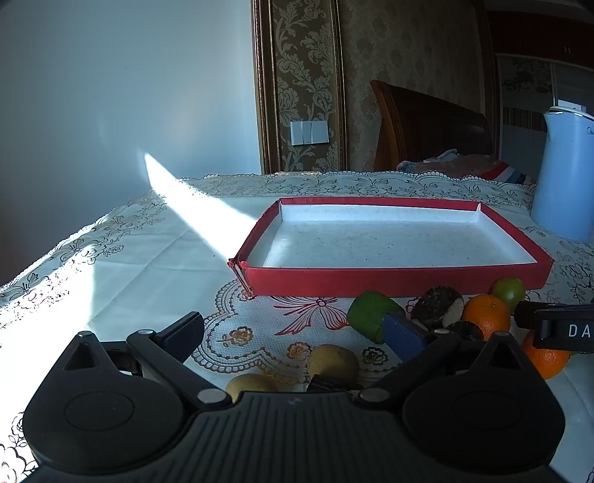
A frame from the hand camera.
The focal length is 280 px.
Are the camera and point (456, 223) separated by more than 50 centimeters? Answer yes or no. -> No.
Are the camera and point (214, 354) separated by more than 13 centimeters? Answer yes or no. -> Yes.
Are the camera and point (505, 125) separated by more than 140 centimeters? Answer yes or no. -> Yes.
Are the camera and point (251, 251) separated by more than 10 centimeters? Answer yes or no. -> Yes.
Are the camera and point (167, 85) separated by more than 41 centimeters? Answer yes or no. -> Yes.
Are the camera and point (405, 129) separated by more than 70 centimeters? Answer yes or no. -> Yes.
